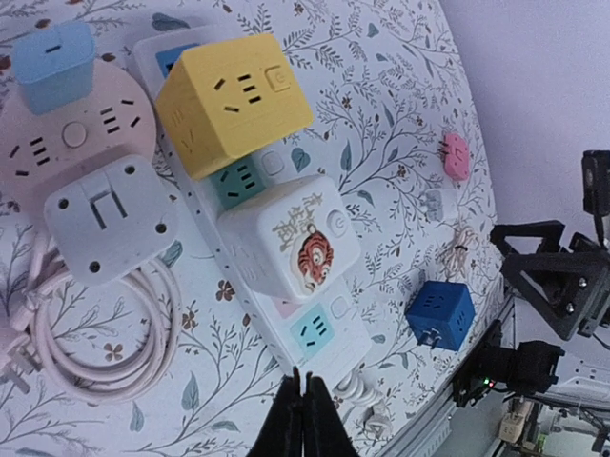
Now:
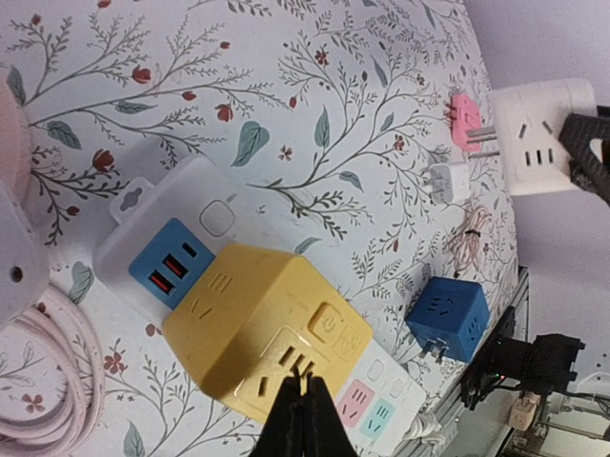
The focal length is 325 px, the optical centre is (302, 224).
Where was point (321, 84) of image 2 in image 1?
[346, 123]
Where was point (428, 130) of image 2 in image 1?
[424, 162]
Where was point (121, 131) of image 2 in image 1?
hidden
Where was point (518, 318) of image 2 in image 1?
[504, 331]
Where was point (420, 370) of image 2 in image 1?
[417, 362]
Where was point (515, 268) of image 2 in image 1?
[500, 287]
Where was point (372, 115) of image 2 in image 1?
[381, 149]
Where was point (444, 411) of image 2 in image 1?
[438, 408]
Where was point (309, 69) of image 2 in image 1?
[337, 111]
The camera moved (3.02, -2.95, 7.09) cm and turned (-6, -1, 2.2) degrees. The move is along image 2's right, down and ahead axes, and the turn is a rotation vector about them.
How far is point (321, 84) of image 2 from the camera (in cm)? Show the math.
In image 1: (346, 123)
Lens distortion: too large to triangulate
Estimated depth: about 22.9 cm
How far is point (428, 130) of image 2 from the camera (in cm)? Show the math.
In image 1: (424, 162)
Lens distortion: too large to triangulate
Estimated depth: about 31.3 cm
